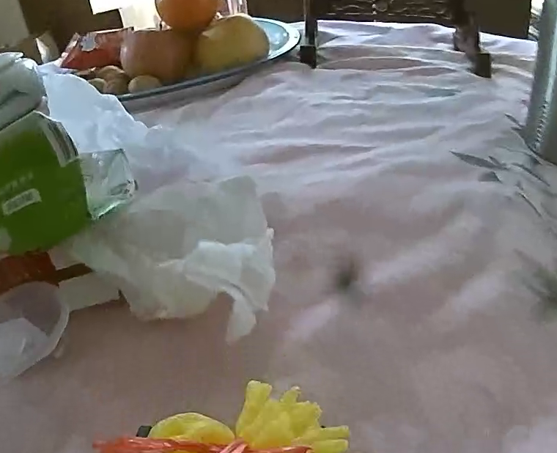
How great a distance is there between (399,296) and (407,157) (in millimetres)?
133

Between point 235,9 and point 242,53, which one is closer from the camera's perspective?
point 242,53

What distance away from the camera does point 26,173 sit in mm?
182

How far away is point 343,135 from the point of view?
0.34 metres

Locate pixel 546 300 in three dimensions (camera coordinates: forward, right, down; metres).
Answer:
(0.194, 0.133, 0.029)

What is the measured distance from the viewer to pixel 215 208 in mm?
217

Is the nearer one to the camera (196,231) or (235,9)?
(196,231)

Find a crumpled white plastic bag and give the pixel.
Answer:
[188, 252]

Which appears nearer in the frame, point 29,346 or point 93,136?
point 29,346

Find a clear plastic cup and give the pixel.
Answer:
(15, 332)

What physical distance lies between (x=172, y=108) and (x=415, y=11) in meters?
0.32

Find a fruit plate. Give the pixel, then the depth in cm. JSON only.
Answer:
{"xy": [204, 39], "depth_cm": 45.5}

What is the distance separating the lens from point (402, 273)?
214 mm

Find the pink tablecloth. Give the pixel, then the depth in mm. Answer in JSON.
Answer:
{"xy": [453, 354], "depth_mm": 175}

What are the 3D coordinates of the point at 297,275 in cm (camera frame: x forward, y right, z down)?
(21.9, 0.9, 2.4)

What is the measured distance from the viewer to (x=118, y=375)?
17.9 cm

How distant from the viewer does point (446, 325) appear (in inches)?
7.37

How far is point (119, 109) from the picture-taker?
23.9 cm

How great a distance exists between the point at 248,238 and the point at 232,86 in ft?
0.92

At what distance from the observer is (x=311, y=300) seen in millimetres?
205

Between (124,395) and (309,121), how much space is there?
0.868 ft
